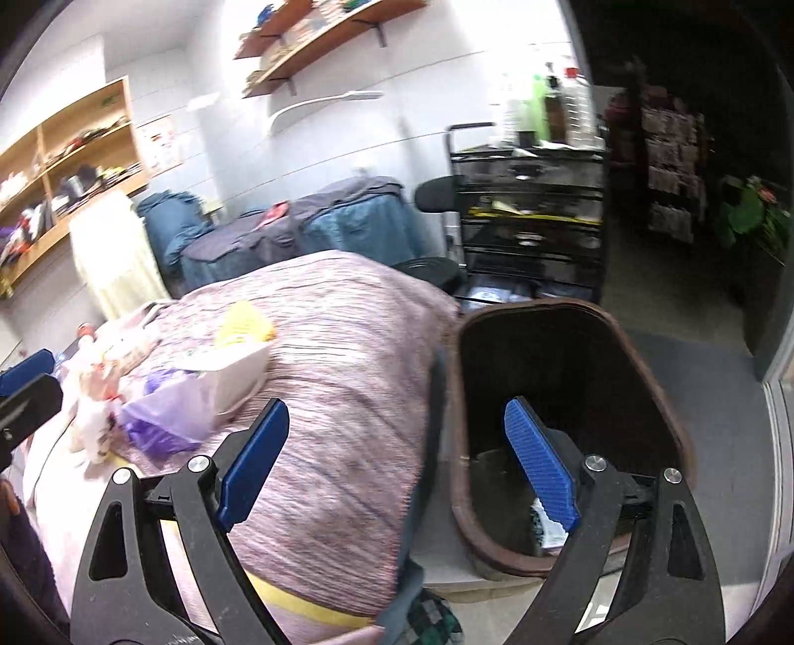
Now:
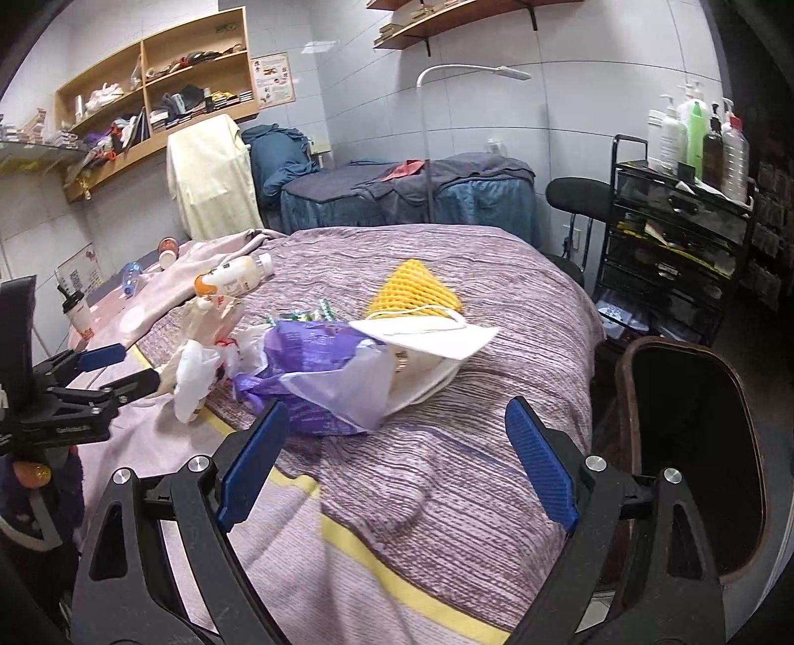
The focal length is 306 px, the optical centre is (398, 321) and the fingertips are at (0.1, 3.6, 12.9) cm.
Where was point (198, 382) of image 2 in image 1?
[92, 427]
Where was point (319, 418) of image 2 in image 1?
[167, 438]
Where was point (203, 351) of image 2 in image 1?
[93, 403]
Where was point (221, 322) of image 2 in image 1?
[105, 382]
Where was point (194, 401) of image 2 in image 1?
[95, 445]
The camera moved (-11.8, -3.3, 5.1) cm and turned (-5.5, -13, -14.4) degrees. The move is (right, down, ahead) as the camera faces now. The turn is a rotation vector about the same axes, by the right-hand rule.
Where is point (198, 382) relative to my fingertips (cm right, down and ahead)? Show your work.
Match in image 1: (92, 427)
Lens distortion: noticeable, but triangulation still works here
With the camera's turn undone = (92, 427) rotated by (5.5, 13, 14.4) degrees = (200, 324)
Disparity in y = 324 - 382 = -58 px
Pixels from centre = 324 - 321 = 3 px
Depth = (focal length * move down - pixels from centre * move ahead) / disparity = (306 * (-3.3) - 3 * 5.1) / (-58) = (-1009.8 - 15.3) / (-58) = -1025.1 / (-58) = 17.7 cm
Right of the camera: about -13.9 cm
Down from the camera: about 4.3 cm
From the fingertips = (right, down, depth) - fingertips = (-13.9, 4.3, 17.7) - (0.1, 3.6, 12.9) = (-14.0, 0.7, 4.8) cm
Between the fingers? no
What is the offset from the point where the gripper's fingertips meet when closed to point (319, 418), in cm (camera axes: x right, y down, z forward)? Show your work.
Match in image 1: (167, 438)
Lens distortion: too large to triangulate
Depth: about 19.4 cm
Right of the camera: about -5.3 cm
Down from the camera: about 6.6 cm
From the fingertips = (right, down, depth) - fingertips = (-5.3, 6.6, 19.4) - (0.1, 3.6, 12.9) = (-5.4, 3.0, 6.5) cm
Between the fingers? no
